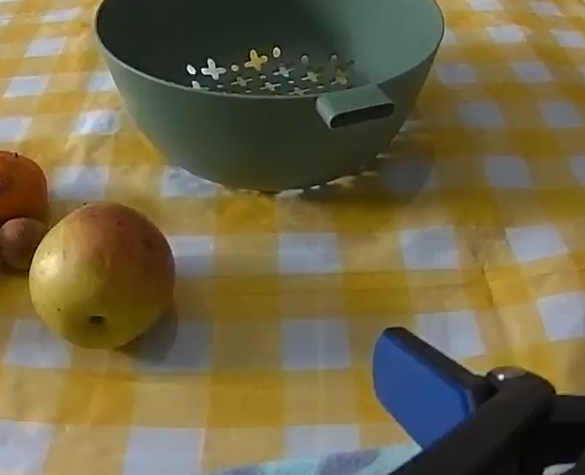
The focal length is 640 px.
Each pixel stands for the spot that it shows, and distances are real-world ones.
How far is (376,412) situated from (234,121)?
0.144 metres

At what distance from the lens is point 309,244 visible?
336 millimetres

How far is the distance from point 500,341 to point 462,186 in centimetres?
10.7

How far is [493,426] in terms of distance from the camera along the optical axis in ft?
0.277

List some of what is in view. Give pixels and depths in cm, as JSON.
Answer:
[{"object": "large pear", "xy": [103, 274], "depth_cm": 25.2}]

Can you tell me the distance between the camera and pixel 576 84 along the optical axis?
456 mm

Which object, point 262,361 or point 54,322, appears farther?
point 262,361

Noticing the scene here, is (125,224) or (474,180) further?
(474,180)

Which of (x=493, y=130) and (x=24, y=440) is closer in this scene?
(x=24, y=440)

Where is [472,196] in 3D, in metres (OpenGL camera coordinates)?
(0.104, 0.022, -0.365)

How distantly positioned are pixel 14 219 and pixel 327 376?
6.80 inches

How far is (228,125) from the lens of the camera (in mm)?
297

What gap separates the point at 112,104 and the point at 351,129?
0.190 meters

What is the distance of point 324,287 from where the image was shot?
31.8cm

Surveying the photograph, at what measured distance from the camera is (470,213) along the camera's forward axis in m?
0.356

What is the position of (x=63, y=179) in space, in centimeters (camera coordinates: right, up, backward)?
(-13.3, 3.3, -36.5)

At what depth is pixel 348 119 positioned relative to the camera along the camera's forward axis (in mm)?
281

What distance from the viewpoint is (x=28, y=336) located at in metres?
0.288
